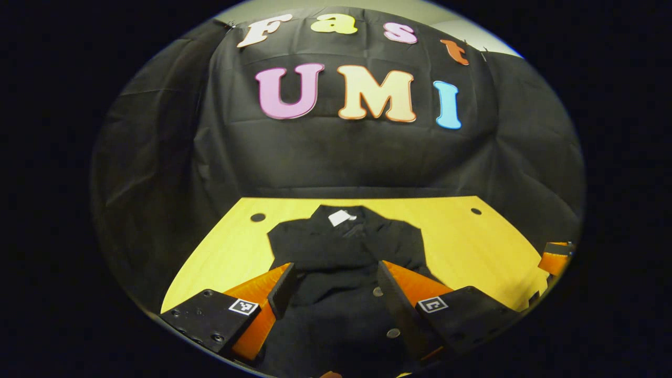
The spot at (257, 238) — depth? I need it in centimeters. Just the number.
39.5
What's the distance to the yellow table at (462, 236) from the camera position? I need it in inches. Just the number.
14.9
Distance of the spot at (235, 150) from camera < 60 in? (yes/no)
yes
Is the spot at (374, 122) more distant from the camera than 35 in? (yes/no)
no
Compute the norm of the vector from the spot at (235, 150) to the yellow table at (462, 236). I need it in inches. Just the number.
39.9
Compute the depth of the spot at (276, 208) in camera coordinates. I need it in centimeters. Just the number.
55.1
